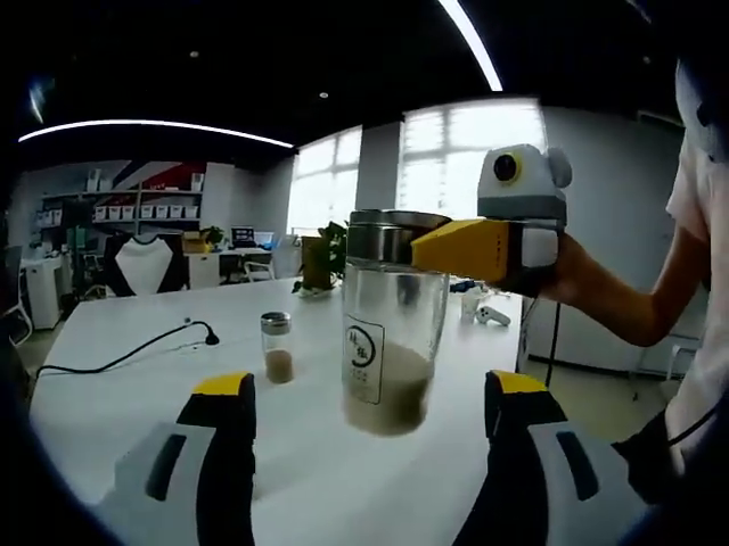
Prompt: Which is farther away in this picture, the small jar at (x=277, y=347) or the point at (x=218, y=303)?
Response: the point at (x=218, y=303)

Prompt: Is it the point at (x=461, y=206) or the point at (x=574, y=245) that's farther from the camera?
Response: the point at (x=461, y=206)

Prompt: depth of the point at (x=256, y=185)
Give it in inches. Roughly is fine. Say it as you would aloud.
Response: one hundred ninety-one inches

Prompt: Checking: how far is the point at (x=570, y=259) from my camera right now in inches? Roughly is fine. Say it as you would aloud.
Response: six inches

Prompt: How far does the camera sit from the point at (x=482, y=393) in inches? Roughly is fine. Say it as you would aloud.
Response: fifteen inches

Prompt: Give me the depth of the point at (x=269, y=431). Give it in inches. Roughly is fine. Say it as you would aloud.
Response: ten inches

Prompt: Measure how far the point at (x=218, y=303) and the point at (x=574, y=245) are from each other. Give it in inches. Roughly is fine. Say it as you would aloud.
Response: thirty-eight inches

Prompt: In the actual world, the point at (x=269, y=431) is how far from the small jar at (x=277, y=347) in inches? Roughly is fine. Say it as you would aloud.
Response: six inches

